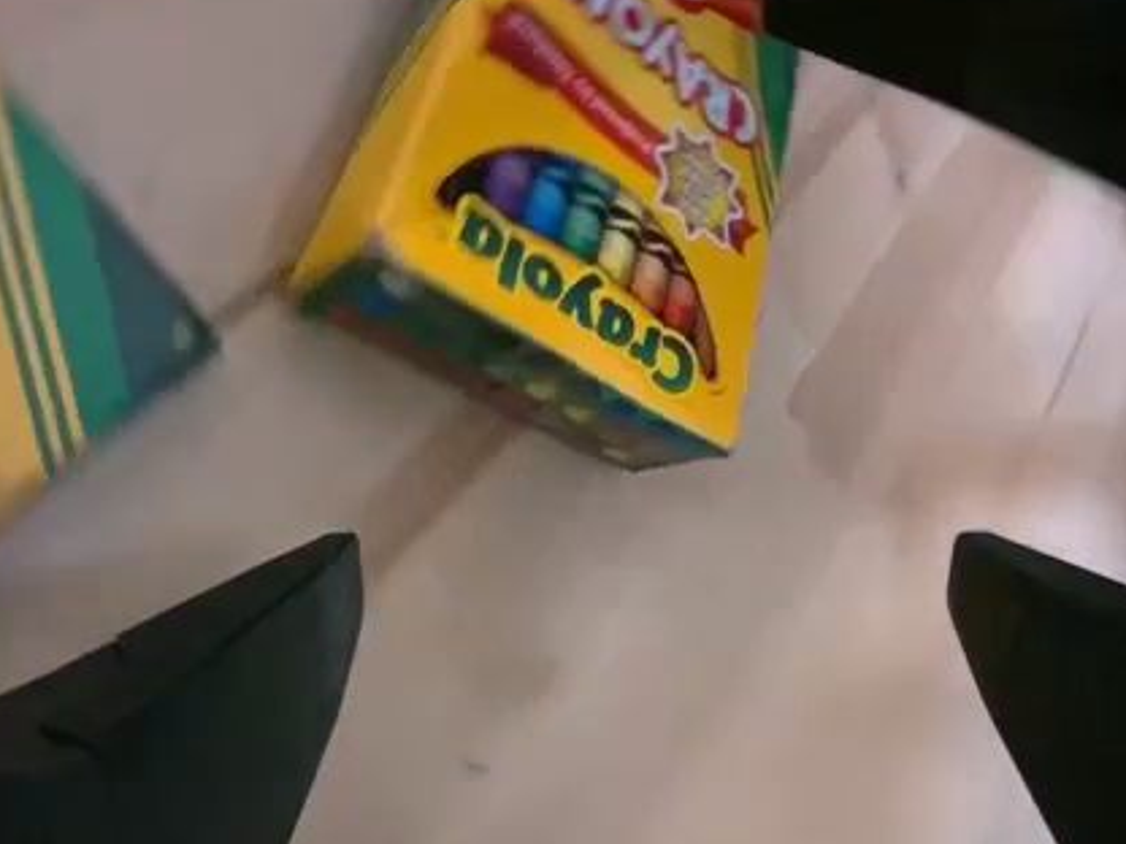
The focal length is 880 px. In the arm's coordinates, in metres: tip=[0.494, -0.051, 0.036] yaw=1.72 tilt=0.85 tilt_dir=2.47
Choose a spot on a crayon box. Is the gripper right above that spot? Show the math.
Crayon box: at (564, 174)
Where the gripper would land: (459, 566)
Gap right in the picture ≈ 0.000 m
Gap up in the picture ≈ 0.061 m
Picture right, in the arm's axes = (cos(yaw), sin(yaw)) = (cos(1.72), sin(1.72)) = (-0.149, 0.989)
Picture up, in the arm's axes = (-sin(yaw), cos(yaw)) = (-0.989, -0.149)
Move = gap right · picture right + gap up · picture up = 0.000 · (-0.149, 0.989) + 0.061 · (-0.989, -0.149) = (-0.060, -0.009) m
Goal = tip + move = (0.494, -0.051) + (-0.060, -0.009) = (0.434, -0.060) m
Distance to move = √((-0.060)² + (-0.009)²) = 0.061 m
Lined up (within 0.02 m)? 0.061 ≥ 0.02, so no
